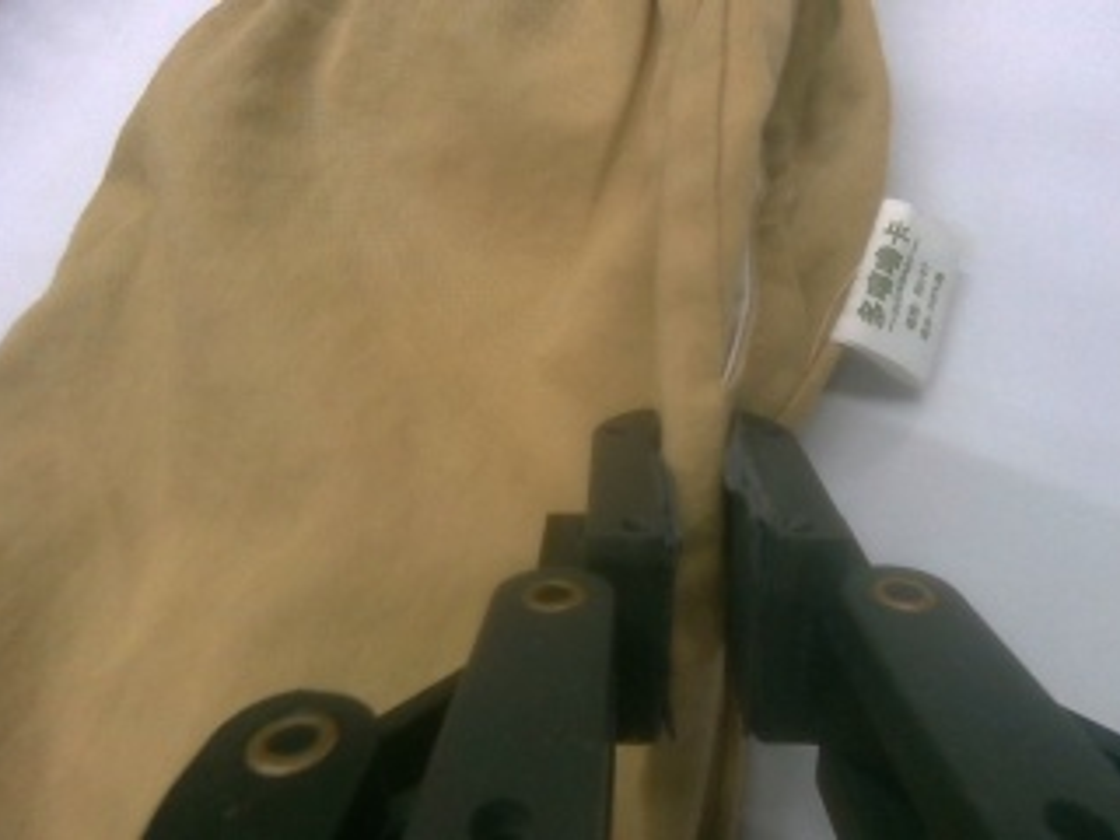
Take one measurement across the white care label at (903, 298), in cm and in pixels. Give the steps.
Actual span ≈ 2.6 cm
Edge pixels: (876, 370), (934, 220)
Span in pixels = √((934 − 876)² + (370 − 220)²) = 161 px
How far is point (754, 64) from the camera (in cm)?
10.3
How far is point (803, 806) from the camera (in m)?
0.085
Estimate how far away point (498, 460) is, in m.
0.112
